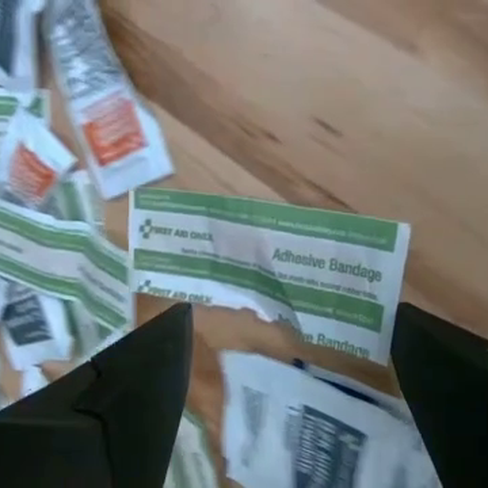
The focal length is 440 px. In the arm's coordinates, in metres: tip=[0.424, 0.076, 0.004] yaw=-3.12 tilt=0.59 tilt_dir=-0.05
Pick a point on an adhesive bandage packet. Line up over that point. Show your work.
Adhesive bandage packet: at (269, 269)
Spot straight below the gripper: (313, 304)
Gap right in the picture ≈ -0.014 m
Gap up in the picture ≈ 0.008 m
Picture right, in the arm's axes = (cos(yaw), sin(yaw)) = (cos(-3.12), sin(-3.12)) = (-1.000, -0.022)
Picture up, in the arm's axes = (-sin(yaw), cos(yaw)) = (0.022, -1.000)
Move = gap right × picture right + gap up × picture up = -0.014 × (-1.000, -0.022) + 0.008 × (0.022, -1.000) = (0.014, -0.008) m
Target = tip + move = (0.424, 0.076) + (0.014, -0.008) = (0.438, 0.068) m
Length of the move = √(0.014² + (-0.008)²) = 0.016 m
Already lined up (within 0.02 m)? 0.016 < 0.02, so yes
